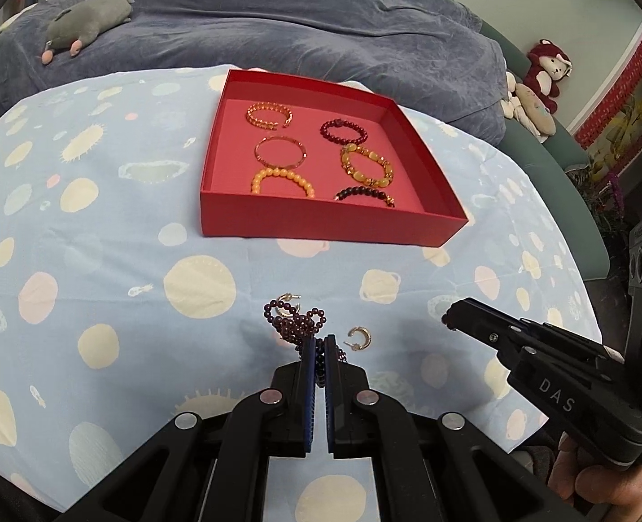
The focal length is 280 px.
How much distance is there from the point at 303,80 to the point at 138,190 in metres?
0.254

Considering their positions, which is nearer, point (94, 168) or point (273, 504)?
point (273, 504)

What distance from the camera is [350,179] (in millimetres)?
295

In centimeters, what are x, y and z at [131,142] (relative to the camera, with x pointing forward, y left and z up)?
(23.3, 21.0, 13.4)

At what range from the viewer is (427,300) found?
242 millimetres

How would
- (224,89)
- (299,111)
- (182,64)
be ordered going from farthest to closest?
(182,64)
(299,111)
(224,89)

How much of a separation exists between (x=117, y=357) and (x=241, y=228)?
0.133 metres

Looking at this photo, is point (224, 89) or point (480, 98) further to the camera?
point (480, 98)

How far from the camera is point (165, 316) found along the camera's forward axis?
6.52 inches

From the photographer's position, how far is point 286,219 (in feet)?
0.672

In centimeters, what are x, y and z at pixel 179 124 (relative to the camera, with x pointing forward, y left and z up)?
(26.9, 16.8, 16.4)

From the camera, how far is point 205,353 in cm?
16.3

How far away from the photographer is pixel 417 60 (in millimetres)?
874

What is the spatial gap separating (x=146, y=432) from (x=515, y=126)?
69.17 inches

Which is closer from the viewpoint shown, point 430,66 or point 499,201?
point 499,201

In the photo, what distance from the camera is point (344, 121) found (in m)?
0.354

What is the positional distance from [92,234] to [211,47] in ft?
2.511

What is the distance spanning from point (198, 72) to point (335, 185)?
0.327 m

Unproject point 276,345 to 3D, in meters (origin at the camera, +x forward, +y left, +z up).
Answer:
(0.181, 0.031, -0.058)

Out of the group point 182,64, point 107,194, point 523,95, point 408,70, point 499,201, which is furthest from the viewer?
point 523,95

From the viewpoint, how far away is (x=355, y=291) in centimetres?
22.3

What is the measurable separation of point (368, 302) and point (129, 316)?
184mm

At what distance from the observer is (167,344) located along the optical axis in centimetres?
15.7
